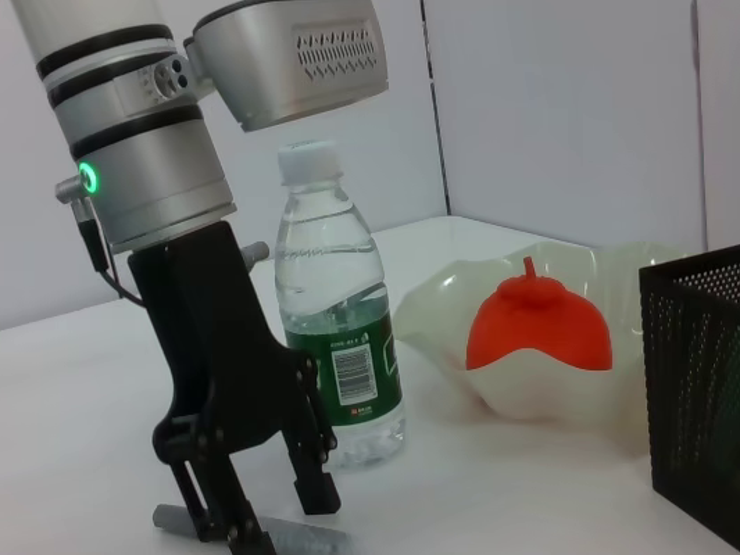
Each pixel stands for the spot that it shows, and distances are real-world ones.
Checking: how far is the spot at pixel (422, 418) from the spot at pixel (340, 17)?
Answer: Around 26.6 cm.
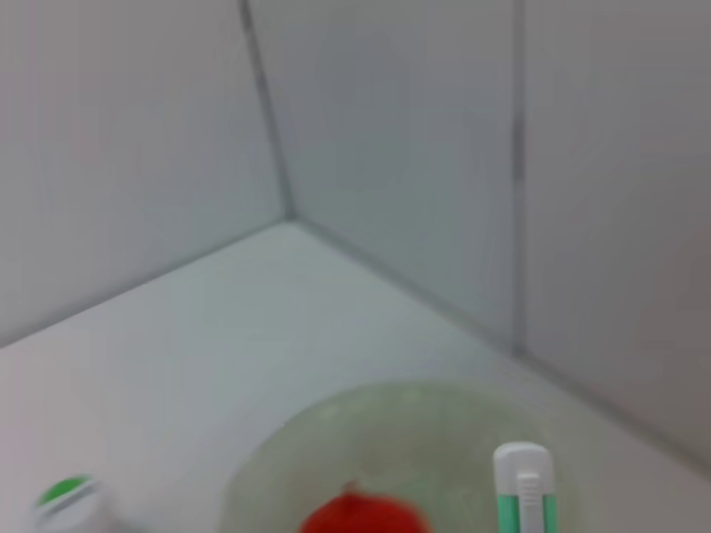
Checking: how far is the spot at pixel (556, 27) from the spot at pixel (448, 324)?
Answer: Around 31.4 cm.
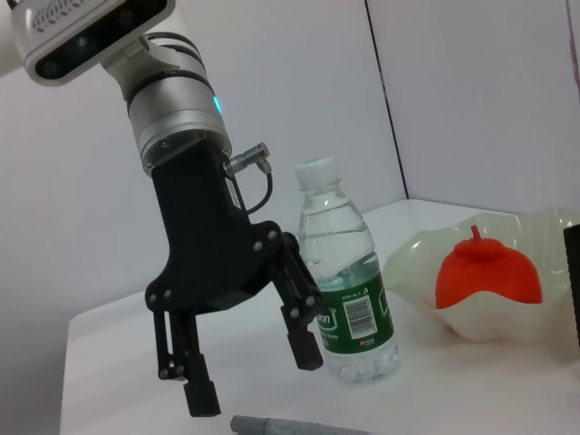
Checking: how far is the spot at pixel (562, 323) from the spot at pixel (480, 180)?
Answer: Around 42.8 cm.
